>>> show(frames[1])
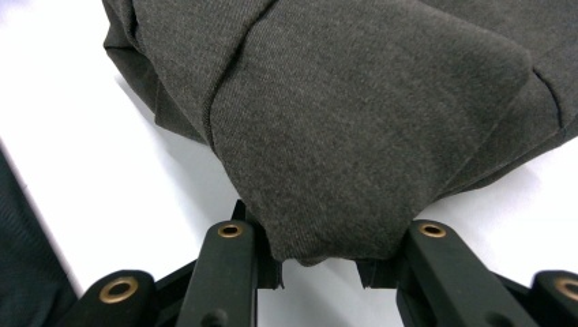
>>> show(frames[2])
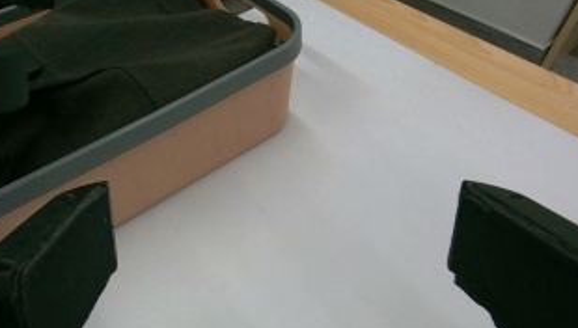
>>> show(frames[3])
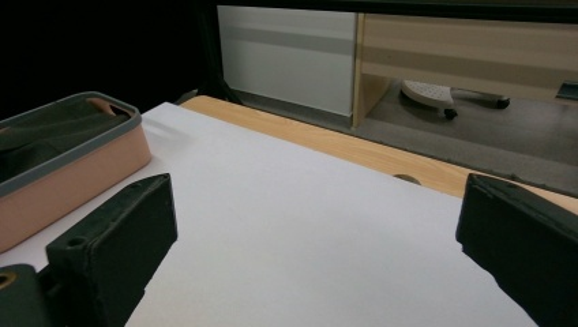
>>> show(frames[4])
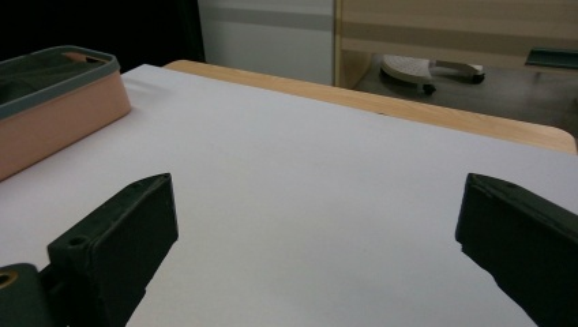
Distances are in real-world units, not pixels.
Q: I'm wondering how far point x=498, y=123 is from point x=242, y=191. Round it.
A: About 39 cm
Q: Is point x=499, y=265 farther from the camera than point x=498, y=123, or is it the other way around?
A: Point x=498, y=123
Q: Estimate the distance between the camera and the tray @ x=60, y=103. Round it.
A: About 41 cm
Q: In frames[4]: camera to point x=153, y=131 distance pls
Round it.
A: About 45 cm
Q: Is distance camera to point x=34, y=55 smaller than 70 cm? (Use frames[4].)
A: Yep
